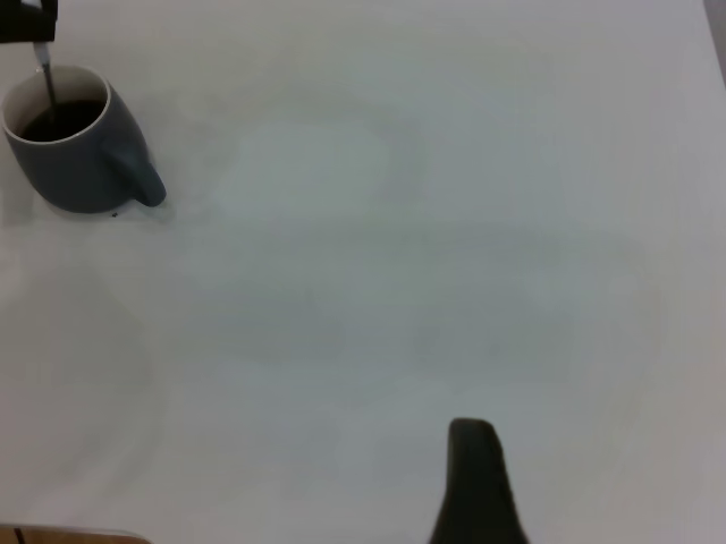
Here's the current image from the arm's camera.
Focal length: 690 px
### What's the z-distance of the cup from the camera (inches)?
20.6

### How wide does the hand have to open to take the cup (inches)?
3.8

